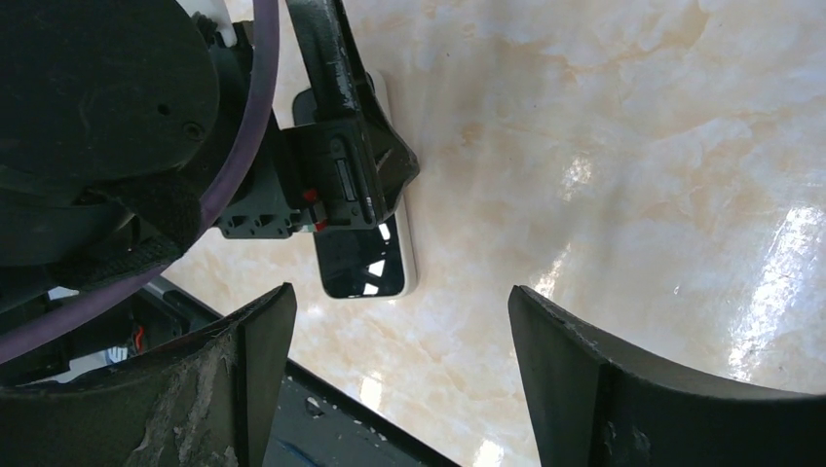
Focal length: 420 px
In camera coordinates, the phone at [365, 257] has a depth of 281 millimetres.
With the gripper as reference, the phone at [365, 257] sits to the left.
